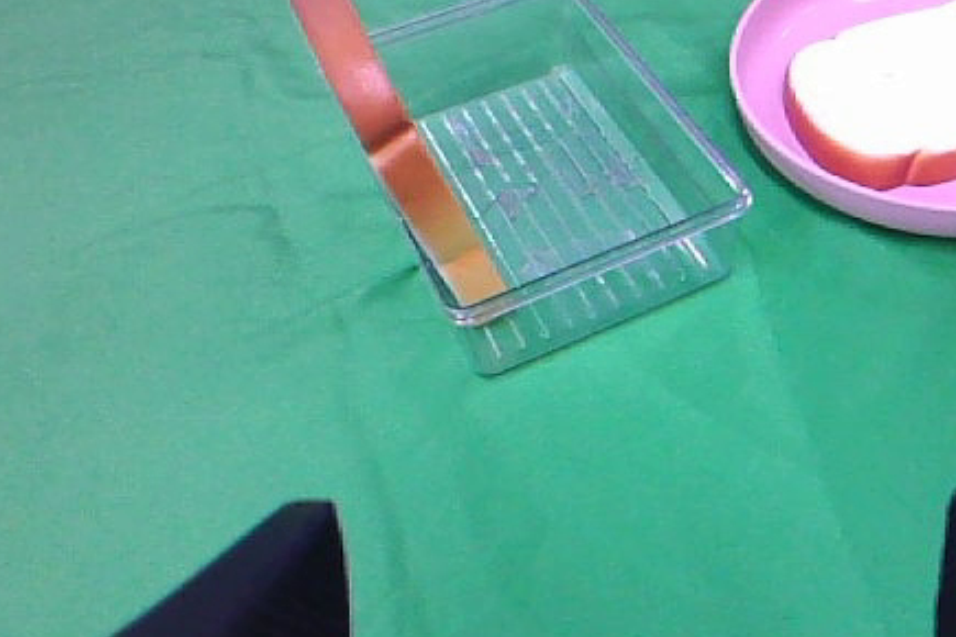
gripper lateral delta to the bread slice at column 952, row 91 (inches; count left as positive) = -6
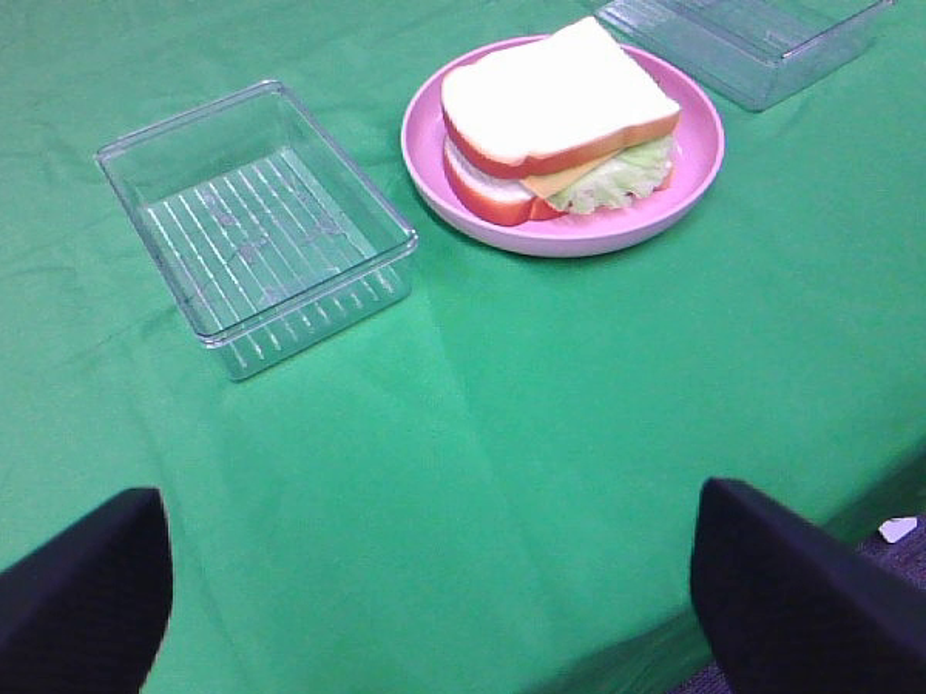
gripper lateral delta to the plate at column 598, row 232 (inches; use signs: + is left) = -4
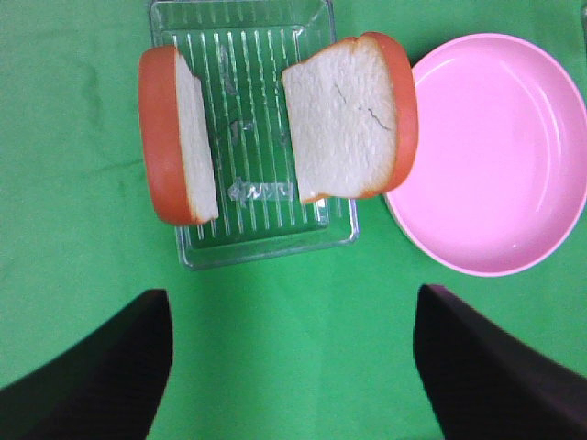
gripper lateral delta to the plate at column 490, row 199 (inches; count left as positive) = -7
